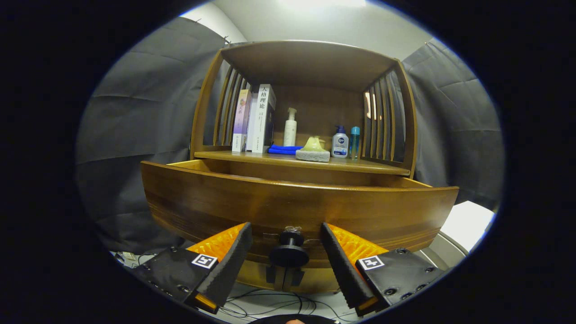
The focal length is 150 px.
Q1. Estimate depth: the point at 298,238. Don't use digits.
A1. thirteen centimetres

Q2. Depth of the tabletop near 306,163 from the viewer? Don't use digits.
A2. twenty-nine centimetres

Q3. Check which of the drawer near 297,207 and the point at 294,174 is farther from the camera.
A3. the point at 294,174

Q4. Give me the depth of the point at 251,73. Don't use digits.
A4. forty-seven centimetres

